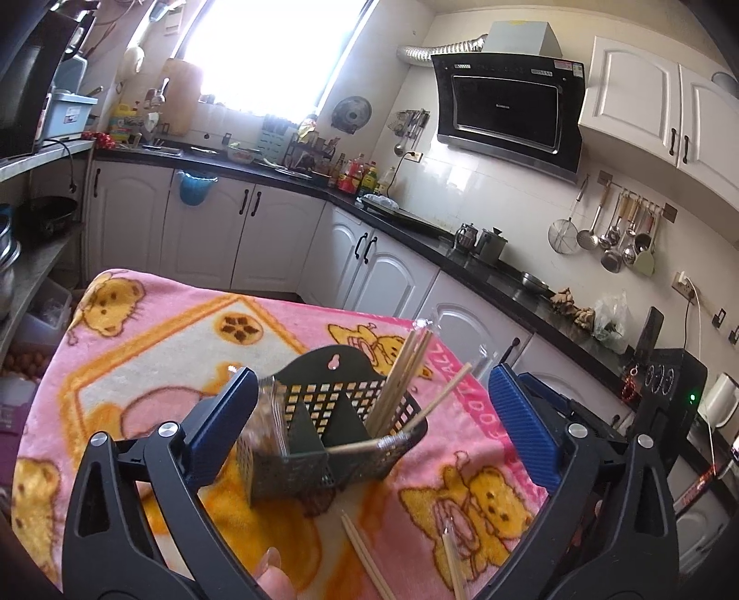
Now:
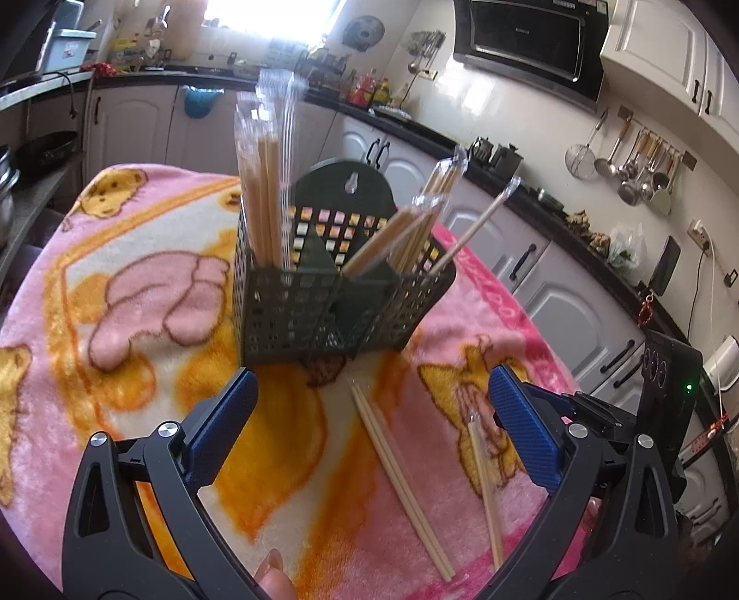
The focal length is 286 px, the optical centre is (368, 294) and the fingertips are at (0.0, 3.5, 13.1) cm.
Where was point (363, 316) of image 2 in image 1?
[350, 467]
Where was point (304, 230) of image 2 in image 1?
[295, 399]
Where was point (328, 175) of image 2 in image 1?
[313, 358]
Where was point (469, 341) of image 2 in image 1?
[448, 460]
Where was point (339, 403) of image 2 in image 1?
[331, 528]
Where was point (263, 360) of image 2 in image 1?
[267, 497]
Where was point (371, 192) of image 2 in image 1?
[351, 364]
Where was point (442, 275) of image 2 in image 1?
[415, 430]
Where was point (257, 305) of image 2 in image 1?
[263, 459]
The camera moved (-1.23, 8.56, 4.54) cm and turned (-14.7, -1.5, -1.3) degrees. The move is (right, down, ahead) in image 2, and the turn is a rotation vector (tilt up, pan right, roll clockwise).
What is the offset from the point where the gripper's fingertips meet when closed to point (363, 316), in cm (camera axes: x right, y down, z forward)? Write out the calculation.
Match in image 1: (350, 467)
Lens distortion: too large to triangulate
Estimated depth ≈ 23.7 cm
Right of the camera = (x - centre x) · depth / focal length = (363 - 368) · 23.7 / 286 = -0.4 cm
Down from the camera = (y - centre y) · depth / focal length = (316 - 294) · 23.7 / 286 = 1.8 cm
Offset = (right, down, depth) - fingertips = (-0.4, 1.8, 23.7) - (0.0, 3.5, 13.1) = (-0.4, -1.7, 10.6) cm
If I closed now, would that point be between the fingertips? no
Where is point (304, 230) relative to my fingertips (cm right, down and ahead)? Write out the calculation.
Match in image 1: (295, 399)
Lens distortion: too large to triangulate
Estimated depth ≈ 23.1 cm
Right of the camera ≈ -5.4 cm
Down from the camera ≈ -5.4 cm
Offset = (right, down, depth) - fingertips = (-5.4, -5.4, 23.1) - (0.0, 3.5, 13.1) = (-5.4, -8.9, 10.0) cm
If I closed now, would that point be between the fingertips? no
